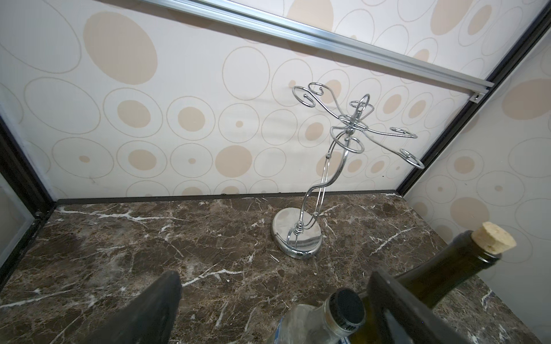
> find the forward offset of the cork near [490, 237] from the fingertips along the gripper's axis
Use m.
0.054 meters
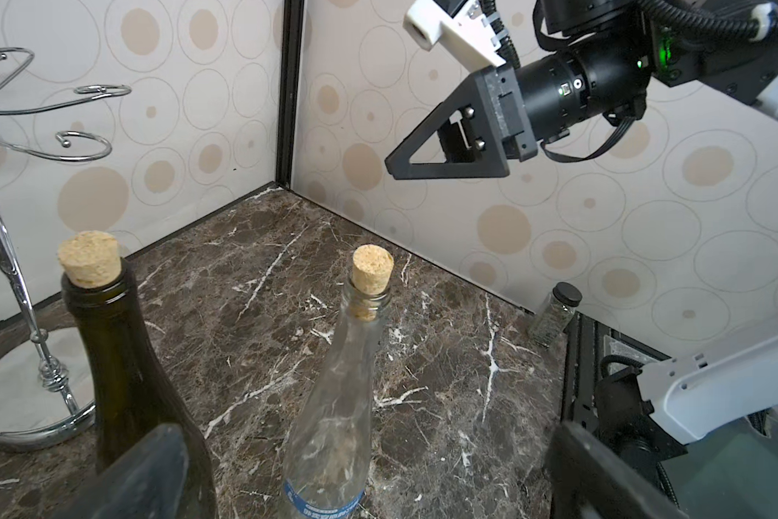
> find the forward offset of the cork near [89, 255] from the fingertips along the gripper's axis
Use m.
0.077 meters
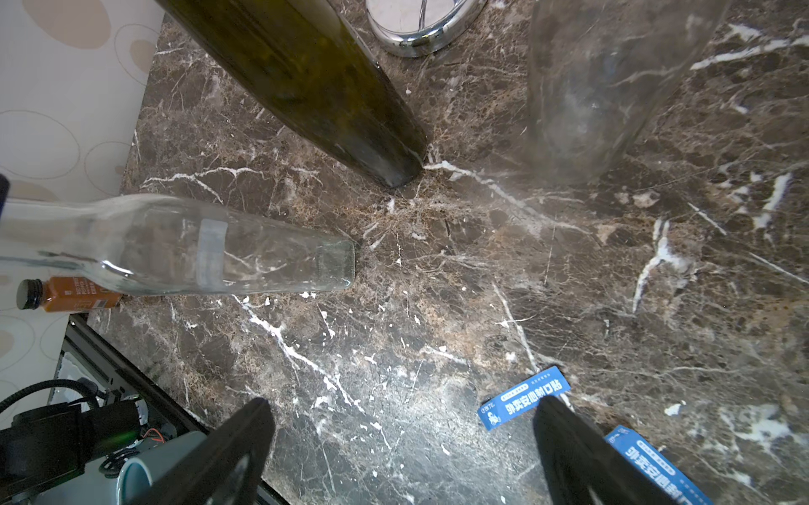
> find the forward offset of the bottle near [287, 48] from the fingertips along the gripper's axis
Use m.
0.108 meters
